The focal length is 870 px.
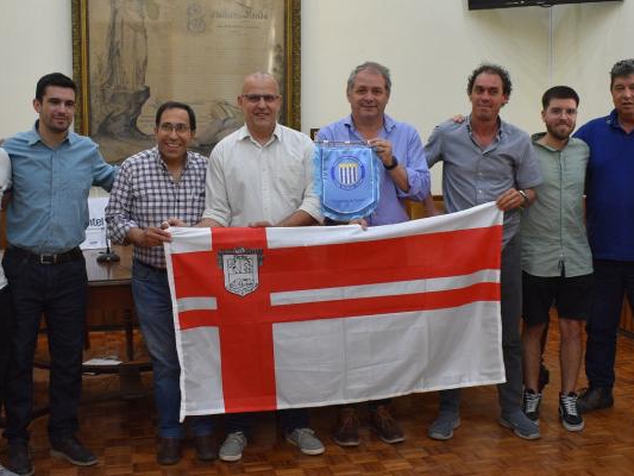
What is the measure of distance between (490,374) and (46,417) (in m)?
2.01

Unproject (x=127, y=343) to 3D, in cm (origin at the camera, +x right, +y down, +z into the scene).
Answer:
(-89, 49, 407)

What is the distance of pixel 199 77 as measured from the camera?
5.72 m

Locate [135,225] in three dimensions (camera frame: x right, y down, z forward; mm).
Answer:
(-679, -46, 3240)

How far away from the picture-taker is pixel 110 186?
11.0 feet

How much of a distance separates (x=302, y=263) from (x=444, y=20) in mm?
3376

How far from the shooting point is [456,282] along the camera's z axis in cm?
347

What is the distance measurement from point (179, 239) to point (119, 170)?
0.38 metres

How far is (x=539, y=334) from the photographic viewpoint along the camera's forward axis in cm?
372

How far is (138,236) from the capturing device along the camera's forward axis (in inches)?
125

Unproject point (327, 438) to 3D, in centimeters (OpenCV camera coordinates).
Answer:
(4, 83, 360)

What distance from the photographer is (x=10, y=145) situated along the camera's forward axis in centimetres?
309

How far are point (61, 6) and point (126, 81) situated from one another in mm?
632

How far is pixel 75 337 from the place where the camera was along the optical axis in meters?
3.24

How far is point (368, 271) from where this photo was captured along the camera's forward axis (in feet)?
11.1

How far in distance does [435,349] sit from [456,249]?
1.35ft

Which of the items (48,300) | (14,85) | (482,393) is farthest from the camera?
(14,85)

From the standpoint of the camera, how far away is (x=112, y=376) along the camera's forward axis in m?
4.66

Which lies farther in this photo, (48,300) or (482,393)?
(482,393)

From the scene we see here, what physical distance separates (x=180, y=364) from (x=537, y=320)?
1.50 m

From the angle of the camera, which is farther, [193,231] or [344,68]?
[344,68]

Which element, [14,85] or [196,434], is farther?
[14,85]

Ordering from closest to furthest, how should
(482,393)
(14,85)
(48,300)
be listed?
(48,300), (482,393), (14,85)
